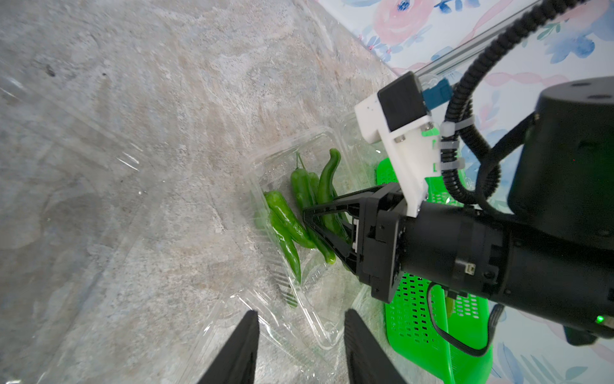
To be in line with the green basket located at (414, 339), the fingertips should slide fifteen centimetres right.
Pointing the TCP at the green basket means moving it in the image down.
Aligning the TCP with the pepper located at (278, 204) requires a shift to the left.
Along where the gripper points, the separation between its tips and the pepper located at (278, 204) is twelve centimetres.
